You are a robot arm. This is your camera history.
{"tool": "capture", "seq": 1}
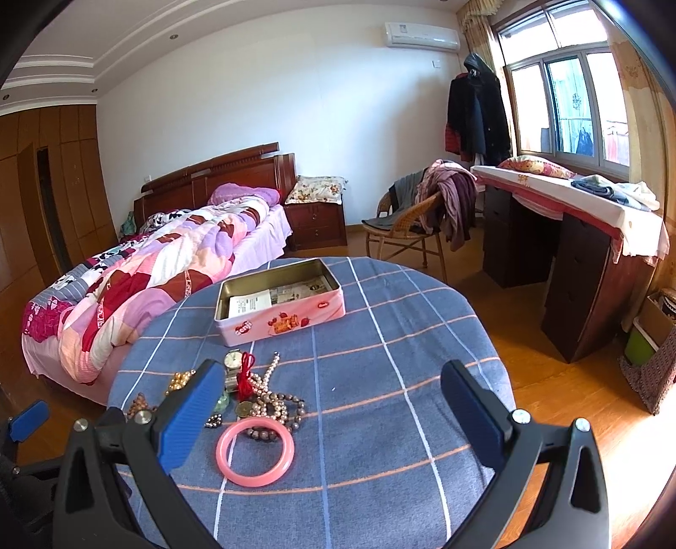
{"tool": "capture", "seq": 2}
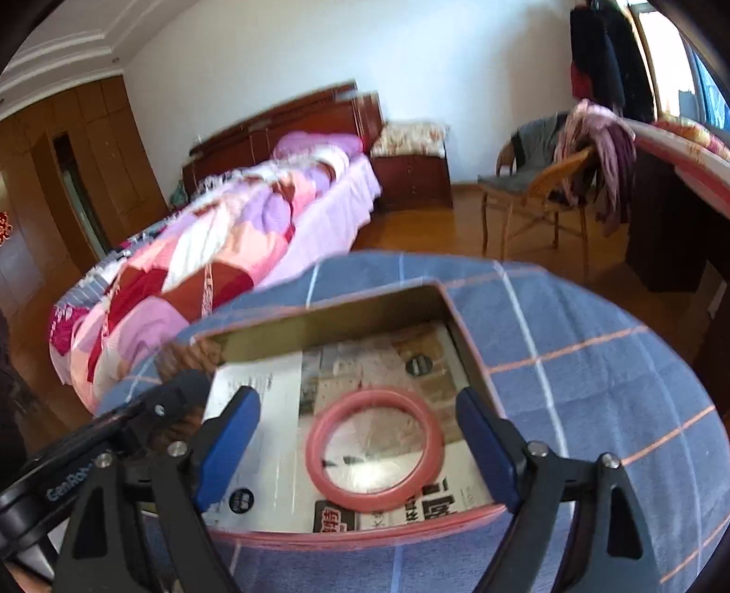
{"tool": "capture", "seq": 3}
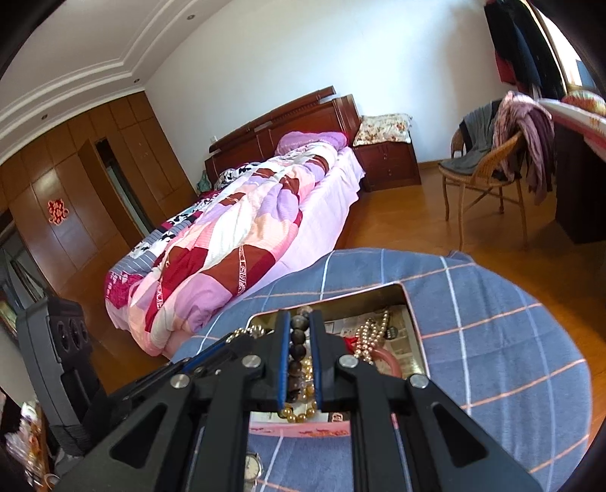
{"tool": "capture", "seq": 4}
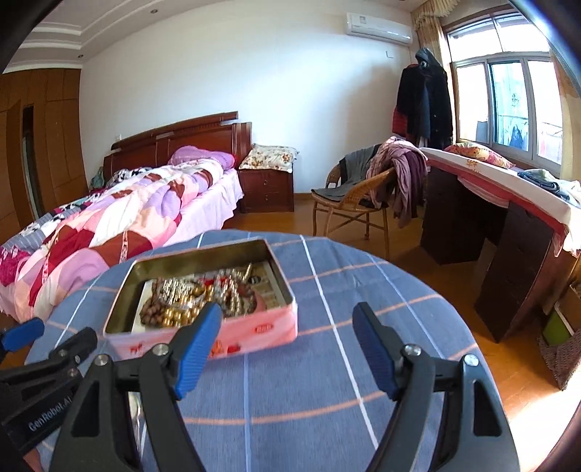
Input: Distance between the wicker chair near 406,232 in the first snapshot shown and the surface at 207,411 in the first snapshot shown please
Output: Around 1.31 m, point to point.
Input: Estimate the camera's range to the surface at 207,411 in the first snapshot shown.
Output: About 0.08 m.
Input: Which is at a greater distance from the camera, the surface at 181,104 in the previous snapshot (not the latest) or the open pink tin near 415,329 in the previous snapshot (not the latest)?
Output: My answer is the surface at 181,104 in the previous snapshot (not the latest).
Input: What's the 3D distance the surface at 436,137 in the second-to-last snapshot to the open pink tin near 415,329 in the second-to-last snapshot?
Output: approx 2.32 m
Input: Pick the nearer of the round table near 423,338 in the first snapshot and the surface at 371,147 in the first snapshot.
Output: The closer one is the round table near 423,338 in the first snapshot.
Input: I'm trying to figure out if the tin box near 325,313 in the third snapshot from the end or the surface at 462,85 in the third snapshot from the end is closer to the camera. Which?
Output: Looks like the tin box near 325,313 in the third snapshot from the end.
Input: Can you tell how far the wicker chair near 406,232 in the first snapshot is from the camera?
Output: 1.28 m, roughly.
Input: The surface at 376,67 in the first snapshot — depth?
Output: Looks like 1.88 m.
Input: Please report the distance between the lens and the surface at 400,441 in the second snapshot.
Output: Close to 0.15 m.
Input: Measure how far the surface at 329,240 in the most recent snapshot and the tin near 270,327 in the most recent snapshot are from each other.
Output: That's roughly 0.21 m.
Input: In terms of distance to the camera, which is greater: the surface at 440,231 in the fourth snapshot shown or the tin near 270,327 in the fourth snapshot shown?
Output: The surface at 440,231 in the fourth snapshot shown is the more distant one.
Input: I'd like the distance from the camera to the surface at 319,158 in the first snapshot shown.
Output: The depth is 2.36 m.
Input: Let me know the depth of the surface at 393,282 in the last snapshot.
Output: 0.26 m.
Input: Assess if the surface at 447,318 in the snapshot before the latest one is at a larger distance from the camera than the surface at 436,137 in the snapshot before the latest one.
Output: No.
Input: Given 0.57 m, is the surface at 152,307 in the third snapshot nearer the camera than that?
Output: No.
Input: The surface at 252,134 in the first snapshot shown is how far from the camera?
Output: 2.23 m from the camera.
